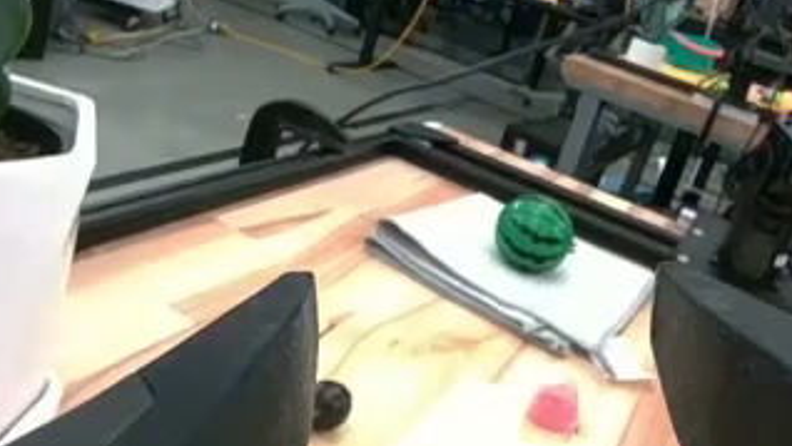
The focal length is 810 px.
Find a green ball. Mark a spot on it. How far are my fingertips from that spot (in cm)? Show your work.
Where the fingertips would meet: at (481, 303), depth ≈ 11.0 cm
Green ball: at (534, 237), depth ≈ 61.7 cm
Forward = object depth − fingertip depth = 61.7 − 11.0 = 50.7 cm
Right of the fingertips ≈ 8.7 cm
Down from the fingertips ≈ 3.9 cm
Distance = √(forward² + right² + down²) = √(50.7² + 8.7² + 3.9²) = 51.6 cm
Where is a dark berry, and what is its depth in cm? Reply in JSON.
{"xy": [334, 402], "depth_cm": 39.1}
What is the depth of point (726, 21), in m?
2.369
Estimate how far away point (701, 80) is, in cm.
221.9
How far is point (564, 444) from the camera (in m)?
0.443
